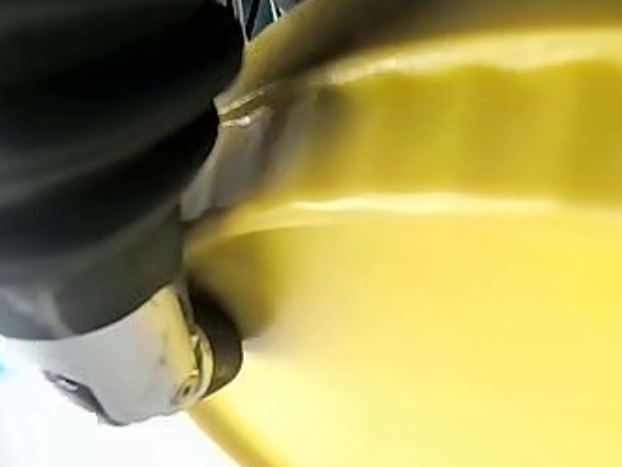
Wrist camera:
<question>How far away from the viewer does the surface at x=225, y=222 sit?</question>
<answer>~75 mm</answer>
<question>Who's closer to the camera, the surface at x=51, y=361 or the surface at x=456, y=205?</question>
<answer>the surface at x=456, y=205</answer>
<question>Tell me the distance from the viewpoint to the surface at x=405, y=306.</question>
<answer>~81 mm</answer>
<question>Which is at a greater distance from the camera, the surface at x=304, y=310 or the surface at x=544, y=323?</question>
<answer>the surface at x=304, y=310</answer>
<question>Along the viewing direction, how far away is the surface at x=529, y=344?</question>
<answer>~75 mm</answer>
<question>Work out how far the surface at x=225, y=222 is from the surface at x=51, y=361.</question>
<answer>~27 mm</answer>
